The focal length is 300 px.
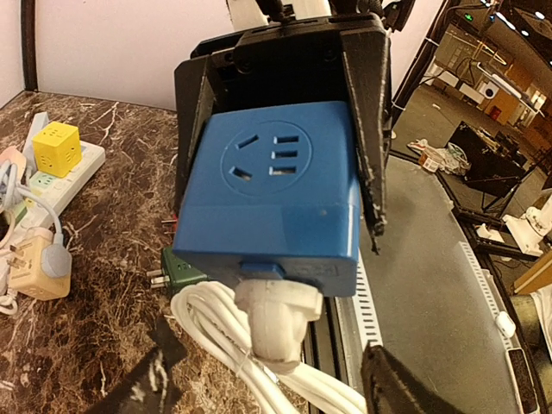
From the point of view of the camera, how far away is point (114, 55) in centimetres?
61.1

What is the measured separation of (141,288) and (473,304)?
613mm

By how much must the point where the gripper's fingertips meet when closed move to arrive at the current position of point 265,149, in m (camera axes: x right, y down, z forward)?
(-0.004, -0.074, 0.006)

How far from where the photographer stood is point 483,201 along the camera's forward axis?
2.850m

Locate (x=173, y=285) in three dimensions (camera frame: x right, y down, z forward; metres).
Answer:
(-0.104, 0.084, 0.306)

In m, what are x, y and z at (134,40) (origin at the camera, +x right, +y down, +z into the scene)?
(-0.328, -0.407, 0.592)

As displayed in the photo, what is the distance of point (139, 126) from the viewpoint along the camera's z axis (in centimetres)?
57.6

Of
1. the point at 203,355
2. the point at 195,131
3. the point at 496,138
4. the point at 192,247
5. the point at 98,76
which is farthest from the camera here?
the point at 496,138

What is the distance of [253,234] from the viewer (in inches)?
3.38

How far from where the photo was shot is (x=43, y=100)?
1.797ft

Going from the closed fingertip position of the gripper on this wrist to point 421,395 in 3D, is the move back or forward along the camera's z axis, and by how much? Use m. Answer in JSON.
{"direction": "back", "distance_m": 0.033}

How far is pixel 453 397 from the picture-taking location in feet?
1.096

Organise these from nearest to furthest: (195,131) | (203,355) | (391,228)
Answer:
1. (195,131)
2. (203,355)
3. (391,228)

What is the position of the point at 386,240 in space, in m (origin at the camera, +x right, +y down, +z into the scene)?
(0.231, 0.063, 0.548)

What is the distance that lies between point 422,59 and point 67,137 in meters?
0.778

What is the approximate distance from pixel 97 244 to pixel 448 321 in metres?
0.589

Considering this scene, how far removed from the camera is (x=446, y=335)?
1.371ft

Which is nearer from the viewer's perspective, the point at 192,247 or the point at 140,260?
the point at 192,247

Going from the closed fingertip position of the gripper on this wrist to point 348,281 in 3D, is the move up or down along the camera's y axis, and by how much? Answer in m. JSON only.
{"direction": "up", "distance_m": 0.031}

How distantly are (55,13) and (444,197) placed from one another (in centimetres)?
118.7

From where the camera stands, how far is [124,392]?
0.060 metres

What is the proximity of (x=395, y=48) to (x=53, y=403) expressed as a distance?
0.905 m

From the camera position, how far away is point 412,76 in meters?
0.648

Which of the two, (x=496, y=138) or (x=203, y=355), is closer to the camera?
(x=203, y=355)

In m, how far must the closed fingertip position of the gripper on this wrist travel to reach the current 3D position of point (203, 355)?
0.258

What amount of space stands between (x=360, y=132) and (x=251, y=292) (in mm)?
63
